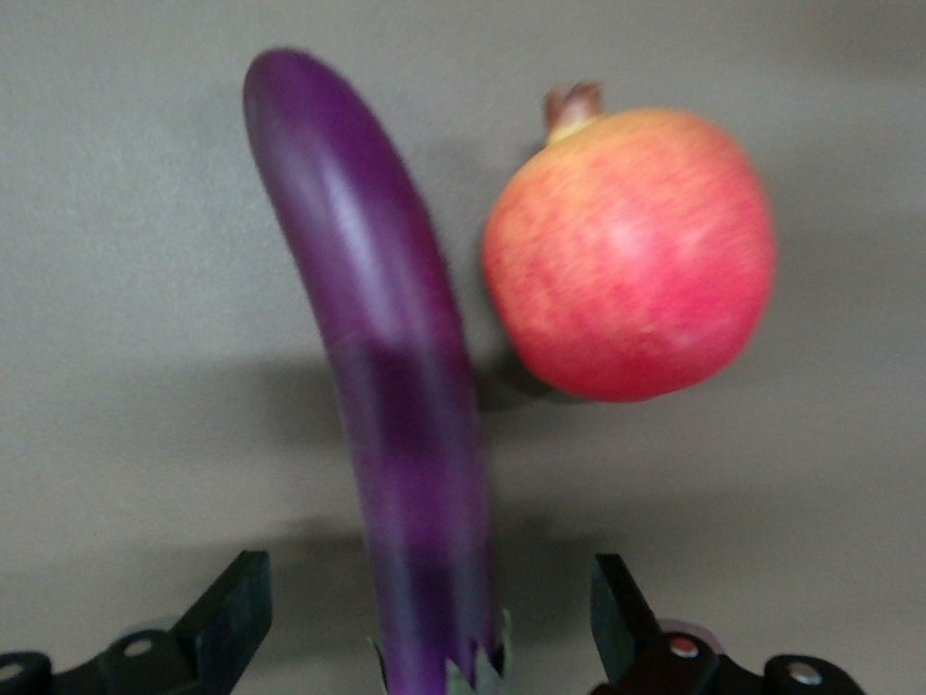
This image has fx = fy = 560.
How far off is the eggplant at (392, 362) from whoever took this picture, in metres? 0.150 m.
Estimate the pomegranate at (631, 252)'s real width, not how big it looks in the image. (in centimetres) 7.6 cm.
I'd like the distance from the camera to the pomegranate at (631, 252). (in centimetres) 13.4 cm.
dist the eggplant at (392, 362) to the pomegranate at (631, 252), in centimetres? 6.7 cm.
